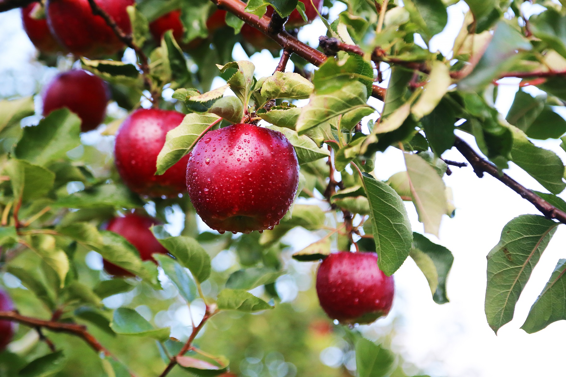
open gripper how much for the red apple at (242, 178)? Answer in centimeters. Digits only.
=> 7.0
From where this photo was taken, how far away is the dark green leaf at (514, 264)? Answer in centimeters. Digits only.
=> 48.5
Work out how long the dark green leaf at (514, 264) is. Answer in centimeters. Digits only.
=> 8.5
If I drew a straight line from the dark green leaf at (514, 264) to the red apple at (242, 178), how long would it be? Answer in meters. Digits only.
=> 0.210
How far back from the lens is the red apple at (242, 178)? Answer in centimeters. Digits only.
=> 42.3
